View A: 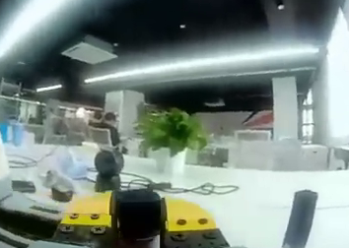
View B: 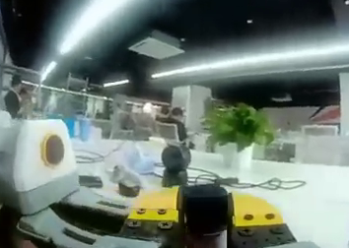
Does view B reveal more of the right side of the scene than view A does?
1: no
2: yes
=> 1
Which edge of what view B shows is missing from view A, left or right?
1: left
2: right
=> 1
